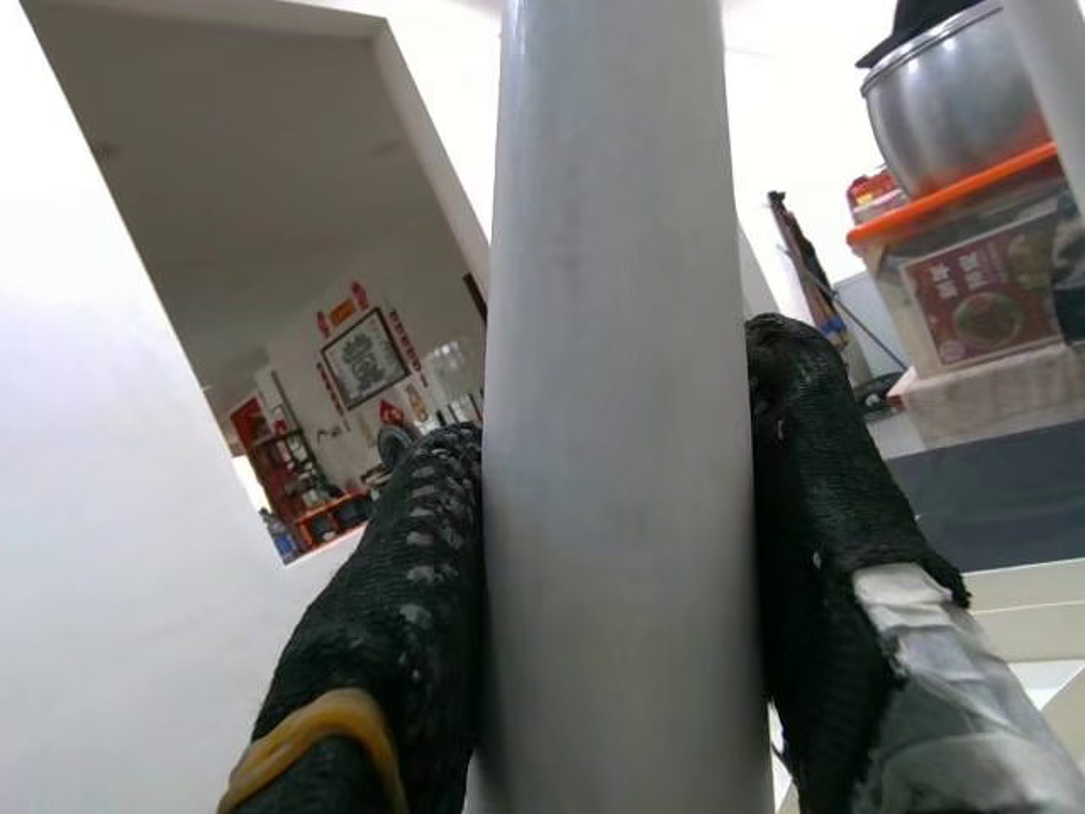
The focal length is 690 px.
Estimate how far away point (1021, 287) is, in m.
1.01
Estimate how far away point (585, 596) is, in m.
0.07
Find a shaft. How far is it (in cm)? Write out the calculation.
Position in the image: (621, 424)
Edge pixels: (487, 410), (746, 404)
Apparent size = √((746 − 487)² + (410 − 404)²) = 259 px
Actual size ≈ 2.8 cm
Depth = focal length × actual size / apparent size = 690 × 2.8 / 259 = 7.5 cm
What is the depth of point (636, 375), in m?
0.07
